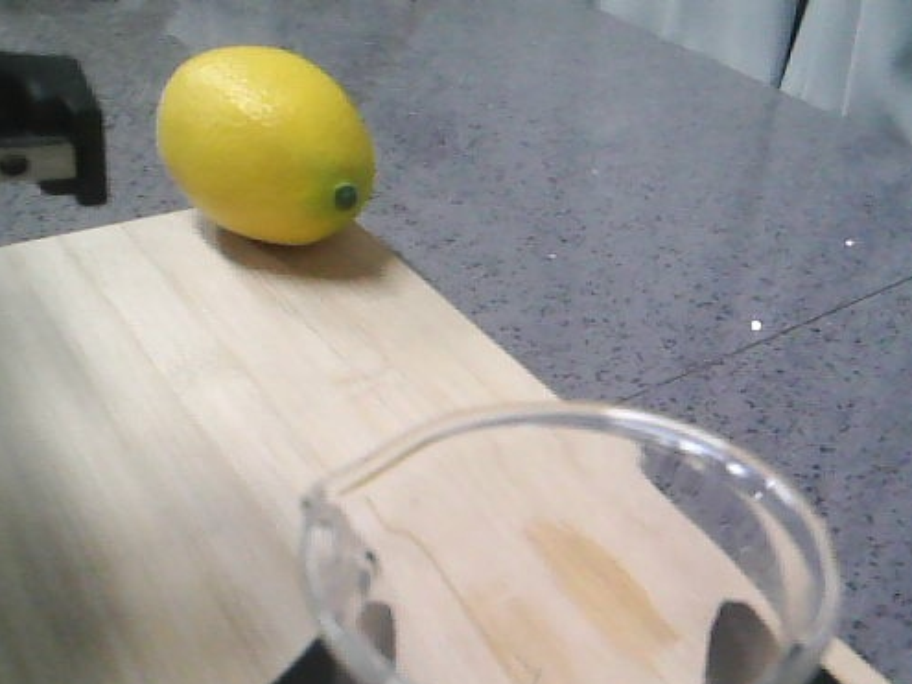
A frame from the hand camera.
[request] How wide does the hand have to open to take the lemon at (264,139)? (in centimeters) Number only.
[reply] 7.5
